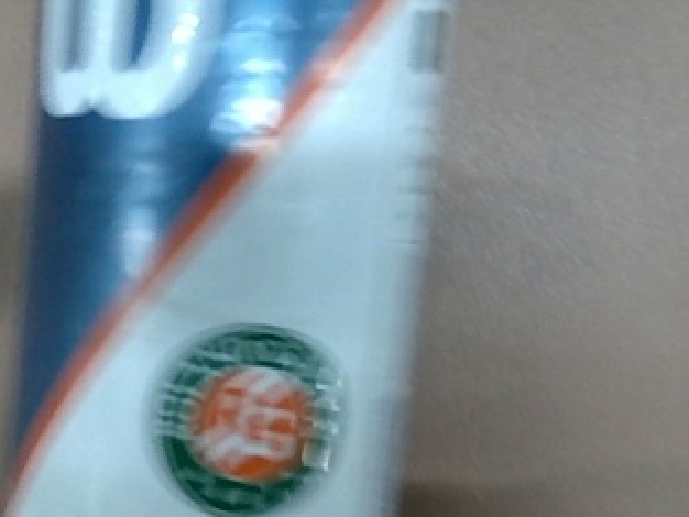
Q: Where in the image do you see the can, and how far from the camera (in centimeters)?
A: [223, 348], 12 centimeters
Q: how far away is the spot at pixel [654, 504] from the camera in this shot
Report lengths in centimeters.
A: 20
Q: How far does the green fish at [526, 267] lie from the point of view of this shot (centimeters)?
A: No green fish in this image.
